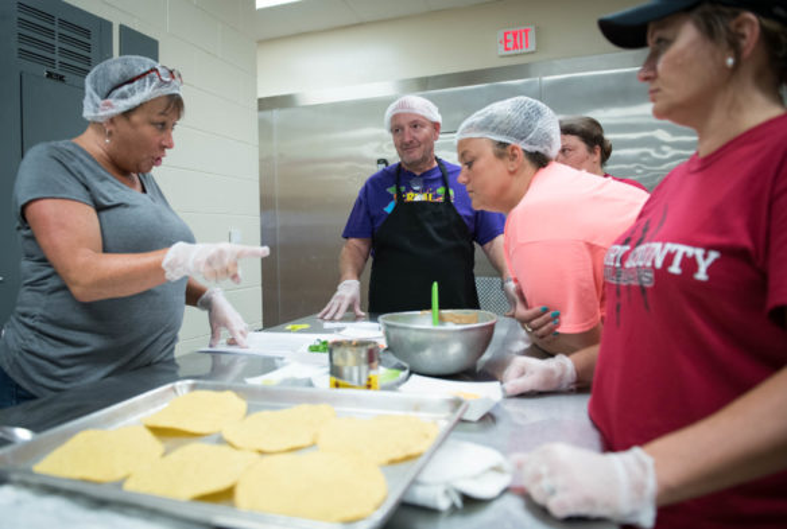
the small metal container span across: 10.1 centimetres
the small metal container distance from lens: 100.8 centimetres
